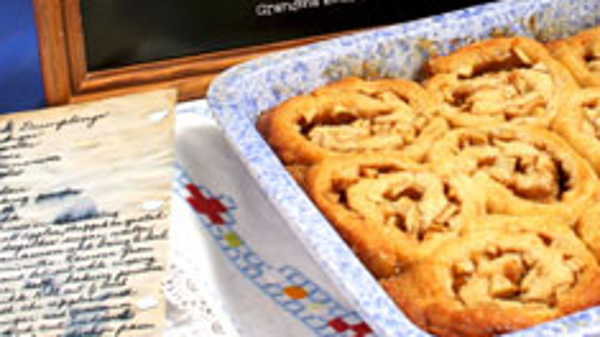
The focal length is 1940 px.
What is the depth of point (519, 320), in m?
0.861
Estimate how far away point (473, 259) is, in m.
0.904
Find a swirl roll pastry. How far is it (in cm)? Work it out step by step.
Location: (501, 279)
Opposite edges: (391, 297), (596, 264)
Apparent span = √((596 - 391)² + (297 - 264)²) = 208 px
Physical span ≈ 9.5 cm
Depth = focal length × physical span / apparent span = 1940 × 9.5 / 208 = 88.6 cm
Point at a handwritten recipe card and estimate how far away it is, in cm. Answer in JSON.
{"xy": [24, 238], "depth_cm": 94.8}
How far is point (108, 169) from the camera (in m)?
0.994
